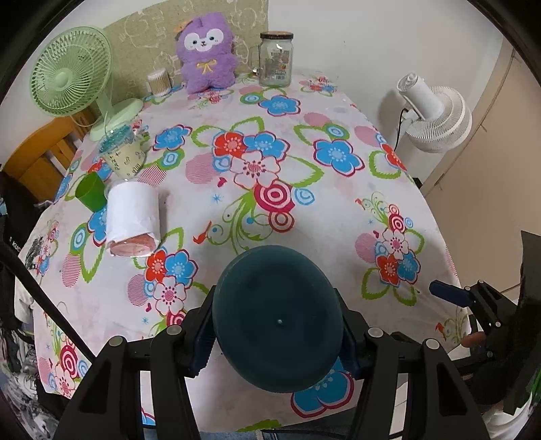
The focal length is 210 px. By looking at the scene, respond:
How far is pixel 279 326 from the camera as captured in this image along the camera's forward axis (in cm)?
7.5

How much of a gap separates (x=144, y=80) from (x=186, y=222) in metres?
0.513

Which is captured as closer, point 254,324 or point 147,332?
point 254,324

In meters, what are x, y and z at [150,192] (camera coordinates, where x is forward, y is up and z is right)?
(0.200, 0.049, -0.137)

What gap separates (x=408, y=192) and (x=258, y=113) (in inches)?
11.57

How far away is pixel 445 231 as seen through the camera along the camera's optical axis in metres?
0.960

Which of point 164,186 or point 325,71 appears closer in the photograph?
point 164,186

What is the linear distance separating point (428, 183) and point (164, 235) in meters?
1.441

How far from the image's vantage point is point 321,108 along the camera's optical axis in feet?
1.166

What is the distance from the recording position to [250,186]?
261 millimetres

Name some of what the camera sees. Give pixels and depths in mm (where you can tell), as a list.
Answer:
- dark teal cup (277,318): 76 mm
- white paper roll (132,216): 176 mm
- lidded plastic cup (121,155): 231 mm
- small green cup (89,193)
- green fan (72,72)
- white fan (436,118)

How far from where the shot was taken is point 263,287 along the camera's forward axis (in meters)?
0.080

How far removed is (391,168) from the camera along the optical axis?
287mm

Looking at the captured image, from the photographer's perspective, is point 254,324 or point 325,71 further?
point 325,71

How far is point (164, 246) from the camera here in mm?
223

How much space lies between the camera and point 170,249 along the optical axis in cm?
22.1

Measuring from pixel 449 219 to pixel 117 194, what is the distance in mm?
1444

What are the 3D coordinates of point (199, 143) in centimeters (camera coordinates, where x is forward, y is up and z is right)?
(29.6, 15.0, -11.7)
